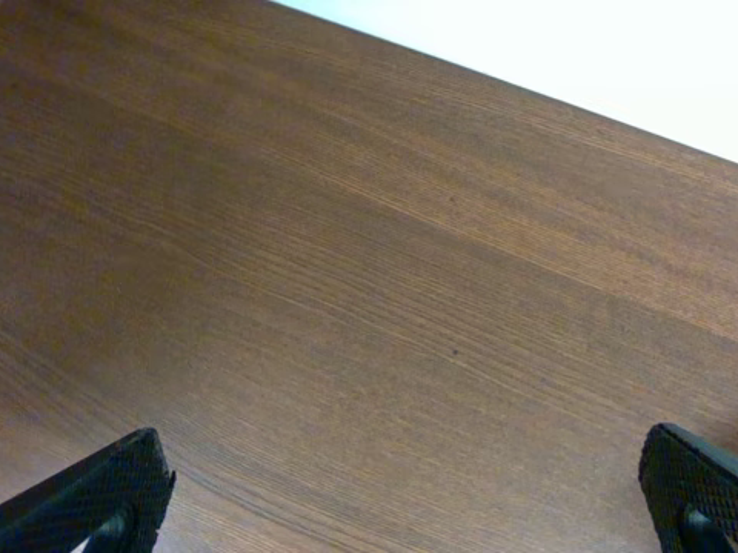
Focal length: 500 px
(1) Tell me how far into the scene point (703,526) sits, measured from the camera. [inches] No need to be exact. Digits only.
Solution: 3
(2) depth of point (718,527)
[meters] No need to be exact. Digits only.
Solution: 0.07
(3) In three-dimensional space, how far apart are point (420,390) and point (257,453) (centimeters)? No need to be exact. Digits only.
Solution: 14
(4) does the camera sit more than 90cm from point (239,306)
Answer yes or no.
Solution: No
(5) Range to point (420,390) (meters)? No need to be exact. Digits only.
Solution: 0.40
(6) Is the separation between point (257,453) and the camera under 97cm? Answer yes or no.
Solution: Yes
